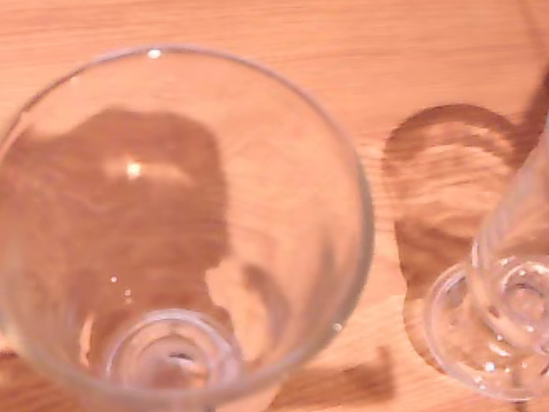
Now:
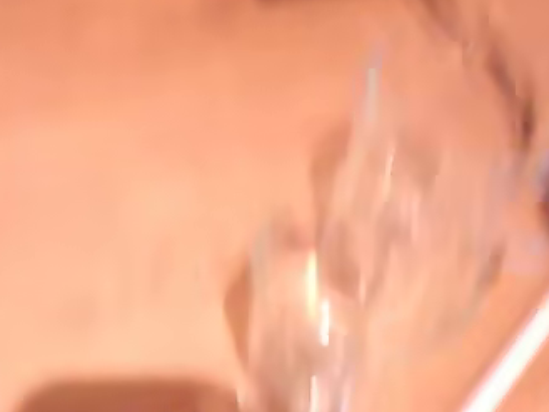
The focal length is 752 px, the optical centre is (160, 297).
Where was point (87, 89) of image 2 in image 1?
[141, 3]
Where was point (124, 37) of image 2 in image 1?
out of view
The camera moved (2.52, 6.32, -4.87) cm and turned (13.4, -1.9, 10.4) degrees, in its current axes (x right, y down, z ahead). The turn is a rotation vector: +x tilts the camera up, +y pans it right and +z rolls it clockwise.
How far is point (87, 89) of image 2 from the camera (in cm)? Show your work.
Match in image 1: (141, 3)
Lens distortion: small
With the camera's turn undone = (141, 3) rotated by (-13.4, 1.9, -10.4) degrees = (132, 197)
Shift in y = 197 - 89 = 108 px
Pixels from centre = 197 - 297 = -100 px
Depth = (focal length · move down - pixels from centre · move ahead) / shift = (752 · 6.32 - (-100) · (-4.87)) / 108 = (4752.64 - 487) / 108 = 4265.64 / 108 = 39.5 cm
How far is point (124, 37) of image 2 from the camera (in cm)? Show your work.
Match in image 1: out of view, so can't triangulate
Estimated depth ≈ 40.9 cm
